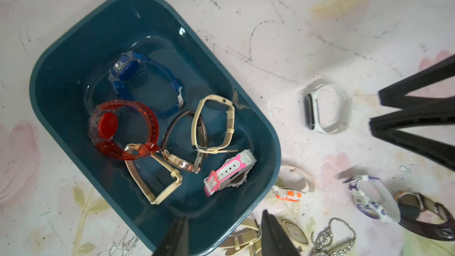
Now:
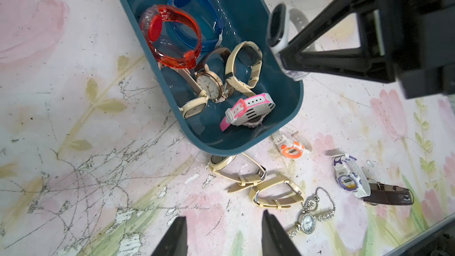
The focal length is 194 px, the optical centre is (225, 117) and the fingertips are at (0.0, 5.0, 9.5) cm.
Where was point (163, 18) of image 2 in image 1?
[111, 111]
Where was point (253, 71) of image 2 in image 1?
[228, 119]
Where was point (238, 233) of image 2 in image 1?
out of view
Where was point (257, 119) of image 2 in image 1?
[240, 178]
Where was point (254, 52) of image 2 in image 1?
[220, 103]
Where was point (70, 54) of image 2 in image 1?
[51, 170]
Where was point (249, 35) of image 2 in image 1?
[213, 79]
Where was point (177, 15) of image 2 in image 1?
[122, 104]
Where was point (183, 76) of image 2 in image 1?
[153, 157]
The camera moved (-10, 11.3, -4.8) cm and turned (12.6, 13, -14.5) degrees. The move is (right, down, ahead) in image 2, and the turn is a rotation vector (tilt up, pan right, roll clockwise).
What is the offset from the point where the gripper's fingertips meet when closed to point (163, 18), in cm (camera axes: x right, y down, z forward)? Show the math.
Match in image 1: (111, 111)
Lens distortion: small
With the camera's turn undone = (111, 111) rotated by (-12.6, -13, 14.5) degrees = (42, 116)
Disparity in x = 42 - 163 = -121 px
Pixels from centre = 42 - 225 = -183 px
Depth = (focal length * move right - pixels from centre * move ahead) / disparity = (194 * (-10) - (-183) * (-4.8)) / (-121) = (-1940 - 878.4) / (-121) = -2818.4 / (-121) = 23.3 cm
Right of the camera: about -7.5 cm
Down from the camera: about -11.2 cm
Offset = (right, down, depth) - fingertips = (-7.5, -11.2, 23.3) - (0.0, 5.0, 9.5) = (-7.5, -16.2, 13.8) cm
Between the fingers? no
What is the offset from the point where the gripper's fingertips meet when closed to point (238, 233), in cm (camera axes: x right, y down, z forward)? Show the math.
Match in image 1: out of view, so can't triangulate
Depth by eye: about 24.3 cm
Right of the camera: about 1.7 cm
Down from the camera: about 13.6 cm
Offset = (right, down, depth) - fingertips = (1.7, 13.6, 24.3) - (0.0, 5.0, 9.5) = (1.7, 8.6, 14.8) cm
Between the fingers? no
